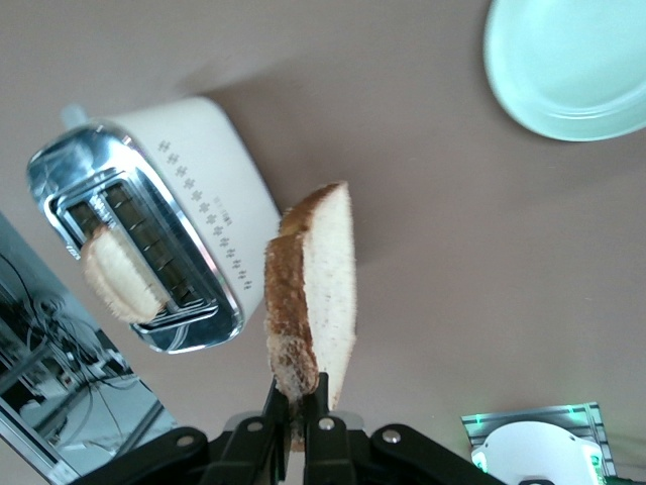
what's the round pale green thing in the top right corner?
a plate

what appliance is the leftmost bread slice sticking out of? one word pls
toaster

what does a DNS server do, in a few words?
turns domain names into IP addresses

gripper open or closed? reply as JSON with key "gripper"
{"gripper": "closed"}

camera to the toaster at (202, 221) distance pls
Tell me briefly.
Its depth is about 37.1 cm.

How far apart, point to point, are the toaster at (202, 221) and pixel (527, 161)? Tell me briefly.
roughly 35.1 cm

